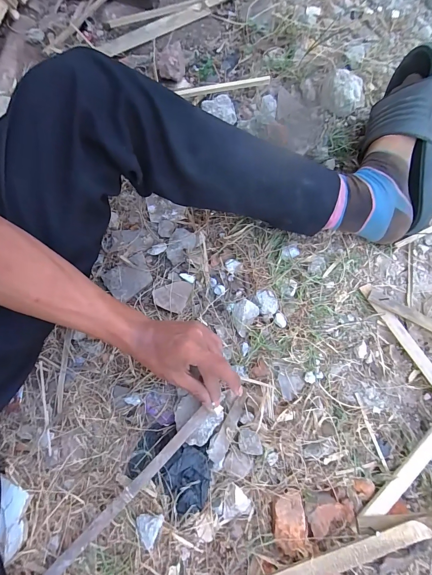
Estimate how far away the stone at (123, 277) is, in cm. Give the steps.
Edge pixels: (104, 285), (145, 260)
True span ≈ 7.5 cm
Span in the image = √((145 - 104)² + (285 - 260)²) = 48 px
Focal length ≈ 300 px
Distance from the camera = focal length × true span / span in the image = 300 × 7.5 / 48 = 46.9 cm
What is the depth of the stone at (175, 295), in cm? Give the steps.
Edge pixels: (152, 293), (192, 293)
True span ≈ 6.1 cm
Span in the image = 192 - 152 = 40 px
Distance from the camera = focal length × true span / span in the image = 300 × 6.1 / 40 = 45.8 cm
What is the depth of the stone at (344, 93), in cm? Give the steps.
Edge pixels: (341, 68), (341, 117)
True span ≈ 9.1 cm
Span in the image = 117 - 68 = 49 px
Distance from the camera = focal length × true span / span in the image = 300 × 9.1 / 49 = 55.7 cm
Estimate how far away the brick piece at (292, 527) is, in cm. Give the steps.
Edge pixels: (284, 492), (294, 557)
True span ≈ 7.7 cm
Span in the image = √((294 - 284)² + (557 - 492)²) = 66 px
Distance from the camera = focal length × true span / span in the image = 300 × 7.7 / 66 = 35.0 cm
